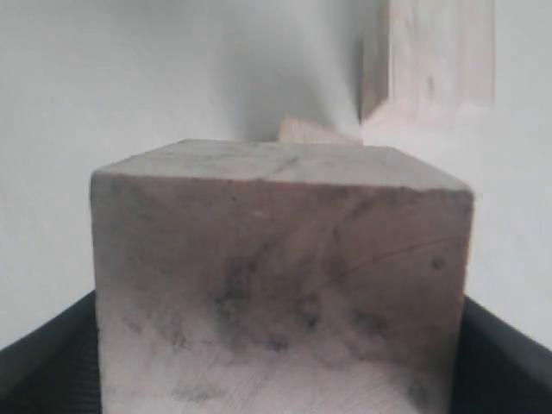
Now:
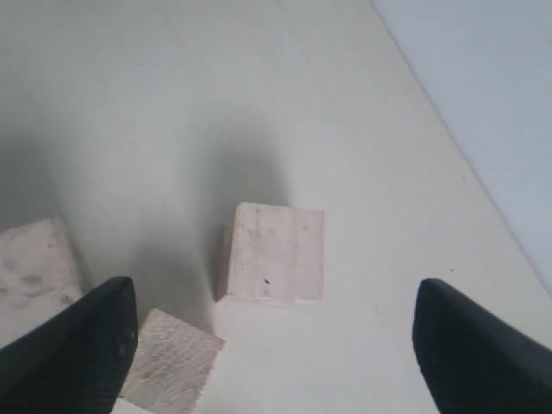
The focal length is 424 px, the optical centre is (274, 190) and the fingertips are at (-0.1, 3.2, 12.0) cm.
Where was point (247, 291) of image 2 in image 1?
[410, 97]
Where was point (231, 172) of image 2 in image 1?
out of view
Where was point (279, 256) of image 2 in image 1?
[442, 49]
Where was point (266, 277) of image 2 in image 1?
[429, 76]
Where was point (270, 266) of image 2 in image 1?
[433, 63]
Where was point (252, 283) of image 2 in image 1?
[414, 85]
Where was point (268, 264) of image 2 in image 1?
[431, 60]
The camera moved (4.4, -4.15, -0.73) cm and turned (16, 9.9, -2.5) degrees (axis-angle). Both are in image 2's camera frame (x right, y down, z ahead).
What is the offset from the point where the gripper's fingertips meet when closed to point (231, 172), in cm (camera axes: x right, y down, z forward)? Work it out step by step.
In image 1: out of view, so can't triangulate
Estimated depth ≈ 34.8 cm
Right of the camera = (x - centre x) * depth / focal length = (231 - 274) * 34.8 / 424 = -3.5 cm
Down from the camera = (y - centre y) * depth / focal length = (172 - 190) * 34.8 / 424 = -1.5 cm
From the fingertips = (right, down, depth) - fingertips = (-3.5, -1.5, 34.8) - (-0.1, 3.2, 12.0) = (-3.4, -4.7, 22.8) cm
Between the fingers? no
